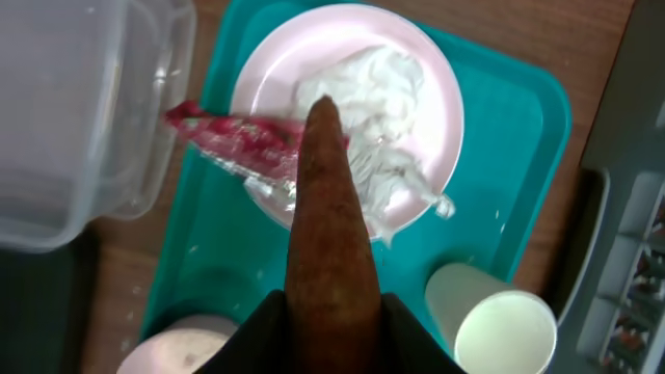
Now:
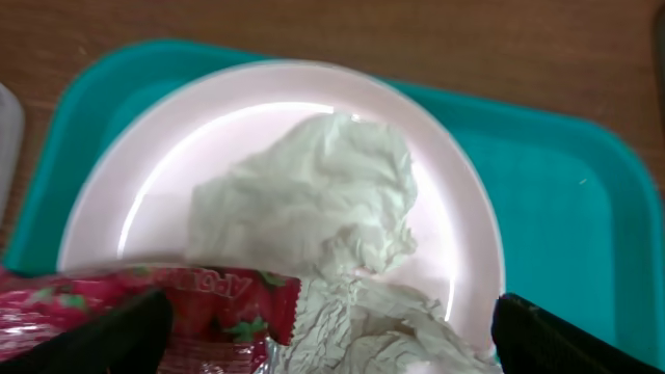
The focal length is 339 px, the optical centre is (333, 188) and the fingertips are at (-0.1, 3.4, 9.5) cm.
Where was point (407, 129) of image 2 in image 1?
[426, 62]
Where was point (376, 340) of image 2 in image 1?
[384, 172]
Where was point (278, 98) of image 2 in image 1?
[355, 30]
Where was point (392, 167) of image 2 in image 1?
[411, 84]
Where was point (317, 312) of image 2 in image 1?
[356, 156]
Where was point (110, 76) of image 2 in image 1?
out of view
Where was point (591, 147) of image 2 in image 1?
[544, 88]
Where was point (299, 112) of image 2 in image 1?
[364, 41]
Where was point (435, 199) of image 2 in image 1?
[434, 105]
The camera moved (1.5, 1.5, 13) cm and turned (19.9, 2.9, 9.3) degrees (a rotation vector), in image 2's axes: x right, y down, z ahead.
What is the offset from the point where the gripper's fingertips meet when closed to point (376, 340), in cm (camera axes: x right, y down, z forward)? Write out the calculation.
Same point in image 1: (384, 172)
Lens distortion: small
With the camera's turn undone = (384, 172) rotated by (-19.9, -2.9, -9.3) degrees = (375, 285)
Shift in y = 285 - 340 = -55 px
Pixels from centre = 285 - 188 = 97 px
Depth = (focal length * move down - pixels from centre * move ahead) / shift = (339 * 1.5 - 97 * 13) / (-55) = (508.5 - 1261) / (-55) = -752.5 / (-55) = 13.7 cm
Right of the camera = (x - centre x) * depth / focal length = (376 - 333) * 13.7 / 339 = 1.7 cm
Down from the camera = (y - centre y) * depth / focal length = (340 - 188) * 13.7 / 339 = 6.1 cm
Offset = (right, down, depth) - fingertips = (1.7, 6.1, 13.7) - (-0.1, 3.4, 9.5) = (1.8, 2.7, 4.2) cm
Between the fingers? no
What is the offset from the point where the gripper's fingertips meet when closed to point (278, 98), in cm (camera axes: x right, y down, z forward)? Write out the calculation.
Same point in image 1: (355, 30)
Lens distortion: small
With the camera's turn undone = (355, 30) rotated by (-19.9, -2.9, -9.3) degrees = (322, 157)
Shift in y = 157 - 98 = 59 px
Pixels from centre = 157 - 188 = -31 px
Depth = (focal length * move down - pixels from centre * move ahead) / shift = (339 * 1.5 - (-31) * 13) / 59 = (508.5 - (-403)) / 59 = 911.5 / 59 = 15.4 cm
Right of the camera = (x - centre x) * depth / focal length = (278 - 333) * 15.4 / 339 = -2.5 cm
Down from the camera = (y - centre y) * depth / focal length = (98 - 188) * 15.4 / 339 = -4.1 cm
Offset = (right, down, depth) - fingertips = (-2.5, -4.1, 15.4) - (-0.1, 3.4, 9.5) = (-2.4, -7.5, 5.9) cm
Between the fingers? no
